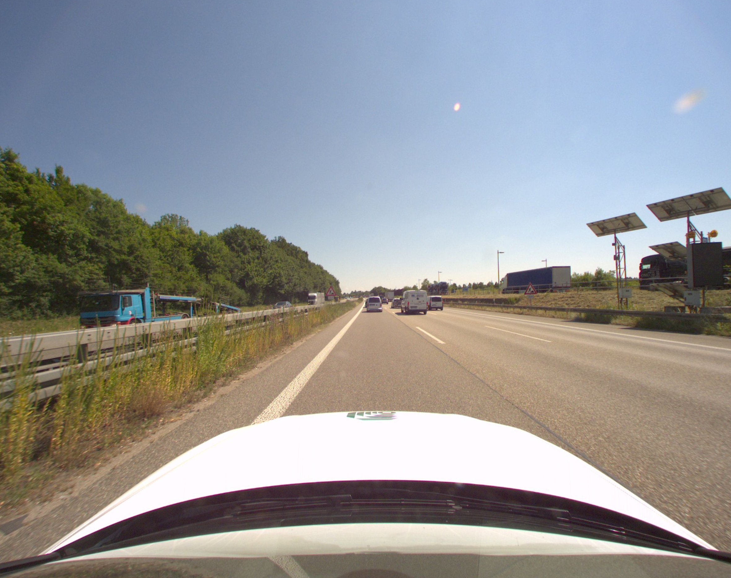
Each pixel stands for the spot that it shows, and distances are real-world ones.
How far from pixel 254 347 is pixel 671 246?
806 inches

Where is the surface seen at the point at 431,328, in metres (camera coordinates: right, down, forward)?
(3.34, 2.00, 15.16)

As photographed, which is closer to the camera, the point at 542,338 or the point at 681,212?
the point at 542,338

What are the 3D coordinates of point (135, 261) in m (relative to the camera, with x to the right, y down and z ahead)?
(-25.25, -3.00, 33.32)

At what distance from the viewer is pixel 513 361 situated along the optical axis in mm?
7125

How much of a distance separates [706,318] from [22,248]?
41.7m

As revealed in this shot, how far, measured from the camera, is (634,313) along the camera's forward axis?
15.5 m

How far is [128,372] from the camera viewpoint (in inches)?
166

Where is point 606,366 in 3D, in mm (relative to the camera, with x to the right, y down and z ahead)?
(5306, 1684, 6534)

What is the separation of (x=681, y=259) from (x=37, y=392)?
78.2ft

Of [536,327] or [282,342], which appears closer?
[282,342]

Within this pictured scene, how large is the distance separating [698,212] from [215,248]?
59.8 metres

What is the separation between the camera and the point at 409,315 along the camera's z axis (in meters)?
26.1

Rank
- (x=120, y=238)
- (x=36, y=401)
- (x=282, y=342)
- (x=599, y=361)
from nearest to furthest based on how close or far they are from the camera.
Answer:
(x=36, y=401), (x=599, y=361), (x=282, y=342), (x=120, y=238)

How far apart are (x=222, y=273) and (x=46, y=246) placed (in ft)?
98.7

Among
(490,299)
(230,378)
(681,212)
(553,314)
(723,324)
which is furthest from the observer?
(490,299)

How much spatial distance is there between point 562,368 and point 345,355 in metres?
5.10

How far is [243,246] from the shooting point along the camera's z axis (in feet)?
225

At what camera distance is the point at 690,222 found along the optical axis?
48.7 feet

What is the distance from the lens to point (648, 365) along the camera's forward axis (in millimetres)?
6505

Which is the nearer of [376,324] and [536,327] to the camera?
[536,327]

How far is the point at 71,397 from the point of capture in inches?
126

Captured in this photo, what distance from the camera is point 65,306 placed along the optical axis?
2648 cm
